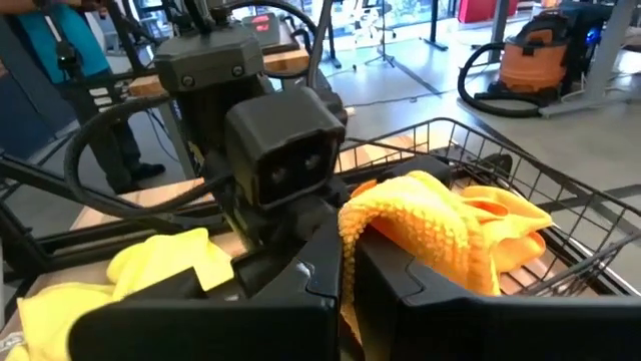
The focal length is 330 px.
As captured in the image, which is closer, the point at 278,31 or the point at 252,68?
the point at 252,68

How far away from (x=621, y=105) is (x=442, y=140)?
2.602 meters

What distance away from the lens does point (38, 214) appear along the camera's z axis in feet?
6.904

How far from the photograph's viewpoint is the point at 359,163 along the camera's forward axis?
0.634 metres

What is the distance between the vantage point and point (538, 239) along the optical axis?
1.222 feet

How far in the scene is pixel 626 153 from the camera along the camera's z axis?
1.881 meters

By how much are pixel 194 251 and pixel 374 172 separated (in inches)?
12.56

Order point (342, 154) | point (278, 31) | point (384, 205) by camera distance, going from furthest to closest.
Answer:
1. point (278, 31)
2. point (342, 154)
3. point (384, 205)

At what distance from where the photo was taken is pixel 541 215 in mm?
366

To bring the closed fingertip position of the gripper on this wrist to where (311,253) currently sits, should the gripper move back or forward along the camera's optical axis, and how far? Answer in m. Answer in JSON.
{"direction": "back", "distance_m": 0.032}

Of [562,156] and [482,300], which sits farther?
[562,156]

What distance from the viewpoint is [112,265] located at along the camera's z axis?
18.18 inches

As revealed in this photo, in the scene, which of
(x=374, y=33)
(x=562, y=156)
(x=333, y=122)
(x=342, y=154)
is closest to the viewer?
(x=333, y=122)

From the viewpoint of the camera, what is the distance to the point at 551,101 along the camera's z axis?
247.3 centimetres

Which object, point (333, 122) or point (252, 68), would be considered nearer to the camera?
point (333, 122)

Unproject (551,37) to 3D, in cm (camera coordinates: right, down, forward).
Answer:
(170.1, -103.8, 237.3)

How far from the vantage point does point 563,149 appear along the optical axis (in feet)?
6.562

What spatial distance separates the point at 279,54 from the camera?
4.284ft

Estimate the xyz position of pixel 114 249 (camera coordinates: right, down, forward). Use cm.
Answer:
(-32.2, 11.0, 51.1)

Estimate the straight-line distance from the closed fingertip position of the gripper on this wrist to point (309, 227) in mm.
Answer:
63

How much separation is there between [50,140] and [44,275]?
3.218 meters

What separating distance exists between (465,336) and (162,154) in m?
2.668

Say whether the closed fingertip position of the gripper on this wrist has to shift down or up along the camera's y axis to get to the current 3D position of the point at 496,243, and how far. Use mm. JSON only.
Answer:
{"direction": "down", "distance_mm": 49}

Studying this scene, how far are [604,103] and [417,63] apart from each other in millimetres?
1737

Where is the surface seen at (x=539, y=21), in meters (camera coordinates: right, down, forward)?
(1.637, -1.172, 2.408)

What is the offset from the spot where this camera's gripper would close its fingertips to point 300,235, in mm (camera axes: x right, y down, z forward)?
(-20, 10, 59)

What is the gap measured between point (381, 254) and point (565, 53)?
312.4cm
